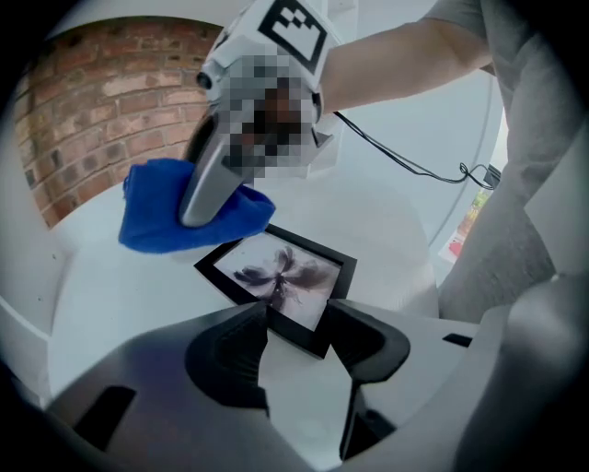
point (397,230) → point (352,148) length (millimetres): 498
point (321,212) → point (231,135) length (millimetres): 199
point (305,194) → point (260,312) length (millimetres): 294
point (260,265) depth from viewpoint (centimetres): 14.6
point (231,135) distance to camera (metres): 0.082
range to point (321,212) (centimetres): 25.5
